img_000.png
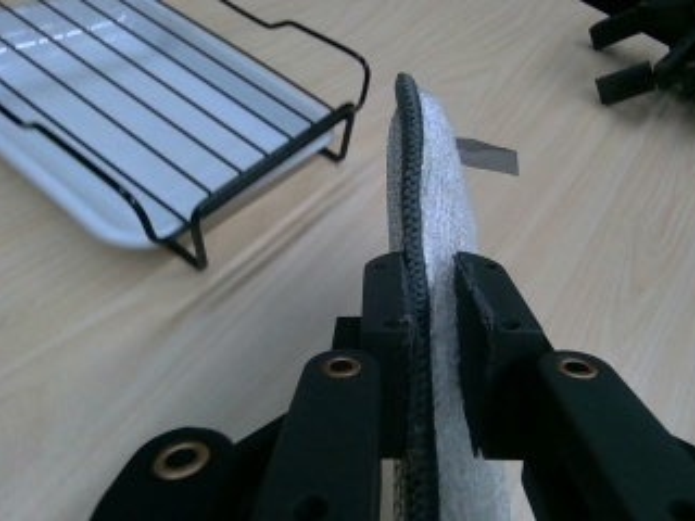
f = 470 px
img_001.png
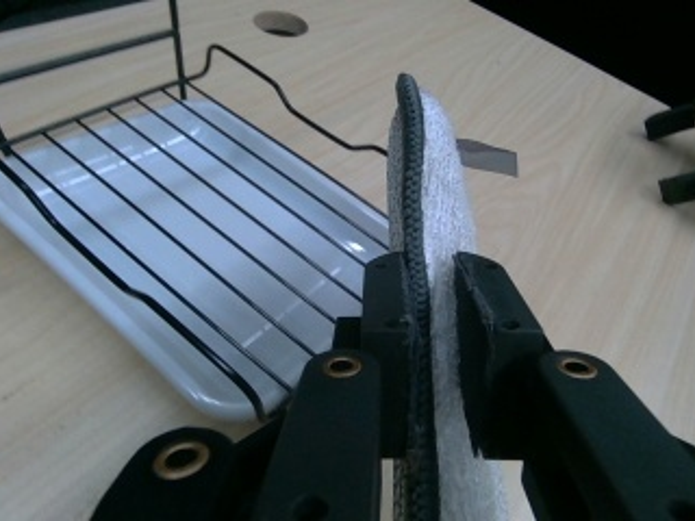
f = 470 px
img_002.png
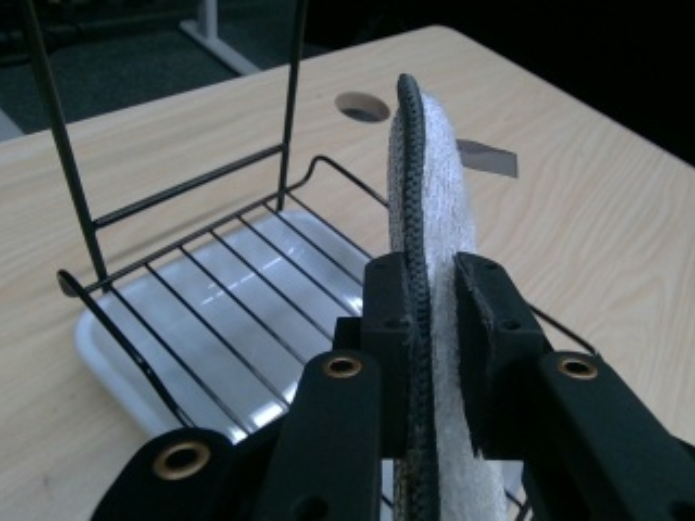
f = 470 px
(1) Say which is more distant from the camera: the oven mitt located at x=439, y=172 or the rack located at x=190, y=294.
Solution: Of the oven mitt located at x=439, y=172 and the rack located at x=190, y=294, the one farther from the camera is the rack.
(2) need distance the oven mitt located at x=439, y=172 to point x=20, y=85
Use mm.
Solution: The vector from the oven mitt located at x=439, y=172 to point x=20, y=85 has a length of 1790 mm.
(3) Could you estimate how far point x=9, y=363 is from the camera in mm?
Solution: Point x=9, y=363 appears at a camera distance of 217 mm.
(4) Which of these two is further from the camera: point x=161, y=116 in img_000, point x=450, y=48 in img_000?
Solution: Measured from the camera, the farther of point x=161, y=116 in img_000 and point x=450, y=48 in img_000 is point x=450, y=48 in img_000.
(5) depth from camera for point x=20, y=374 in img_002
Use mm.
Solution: The distance from the camera to point x=20, y=374 in img_002 comes out to 215 mm.
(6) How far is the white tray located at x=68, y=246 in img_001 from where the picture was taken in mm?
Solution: The z-distance from the camera to the white tray located at x=68, y=246 in img_001 is 222 mm.
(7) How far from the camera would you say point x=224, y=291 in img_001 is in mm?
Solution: In camera coordinates, point x=224, y=291 in img_001 has a depth of 242 mm.
